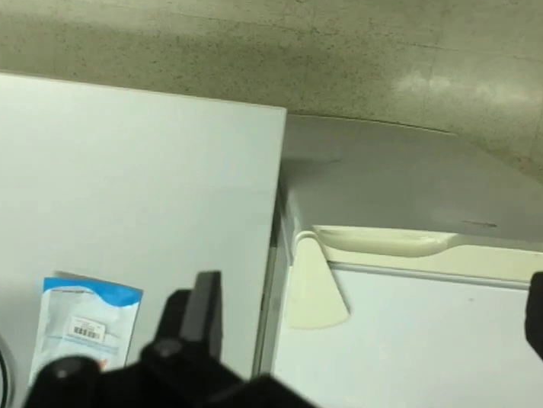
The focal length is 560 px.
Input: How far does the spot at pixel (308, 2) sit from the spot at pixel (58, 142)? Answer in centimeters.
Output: 77.9
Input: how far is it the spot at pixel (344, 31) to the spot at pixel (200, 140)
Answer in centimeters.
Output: 72.4
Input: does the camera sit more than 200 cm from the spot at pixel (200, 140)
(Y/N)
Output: N
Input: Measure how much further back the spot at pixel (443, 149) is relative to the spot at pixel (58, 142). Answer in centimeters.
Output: 41.5
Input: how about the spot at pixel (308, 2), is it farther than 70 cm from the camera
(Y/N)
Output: Y
